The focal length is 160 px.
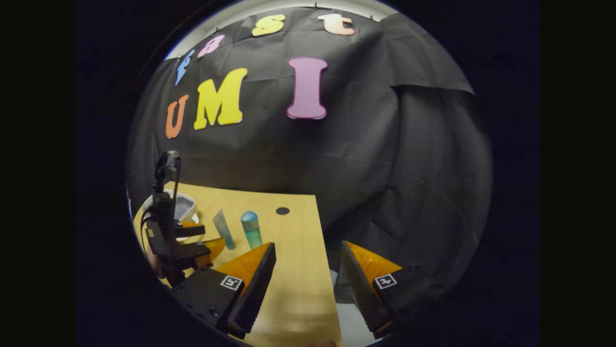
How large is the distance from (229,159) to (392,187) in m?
0.88

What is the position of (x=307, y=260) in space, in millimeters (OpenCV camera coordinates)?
(-9, 270, 368)

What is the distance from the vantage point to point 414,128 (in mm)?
592

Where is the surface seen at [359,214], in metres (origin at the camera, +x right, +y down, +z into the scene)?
(0.300, 0.263, 0.871)

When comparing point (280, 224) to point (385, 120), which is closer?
point (280, 224)

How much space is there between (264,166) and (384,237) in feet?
2.80

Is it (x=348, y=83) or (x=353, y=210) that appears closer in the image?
(x=348, y=83)

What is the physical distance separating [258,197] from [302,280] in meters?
0.49

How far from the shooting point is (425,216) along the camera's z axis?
0.57m

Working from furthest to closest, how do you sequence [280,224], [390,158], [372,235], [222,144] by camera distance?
1. [372,235]
2. [390,158]
3. [222,144]
4. [280,224]

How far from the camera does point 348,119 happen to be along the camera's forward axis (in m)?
0.62

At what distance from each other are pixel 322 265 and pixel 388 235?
63.5cm

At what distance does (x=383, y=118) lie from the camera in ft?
2.08

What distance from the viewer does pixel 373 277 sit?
0.230 feet

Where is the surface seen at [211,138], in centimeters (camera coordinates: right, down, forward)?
(-48.7, -21.2, 60.6)

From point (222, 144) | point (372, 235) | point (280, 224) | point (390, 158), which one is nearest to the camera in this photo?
point (280, 224)

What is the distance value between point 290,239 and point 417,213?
24.98 inches

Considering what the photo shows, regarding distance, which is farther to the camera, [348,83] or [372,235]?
[372,235]

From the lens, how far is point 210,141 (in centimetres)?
61.0

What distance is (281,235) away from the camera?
1.526ft

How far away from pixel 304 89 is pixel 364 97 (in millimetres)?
283

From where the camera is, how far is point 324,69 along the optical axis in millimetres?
493

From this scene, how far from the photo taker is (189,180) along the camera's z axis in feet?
2.27
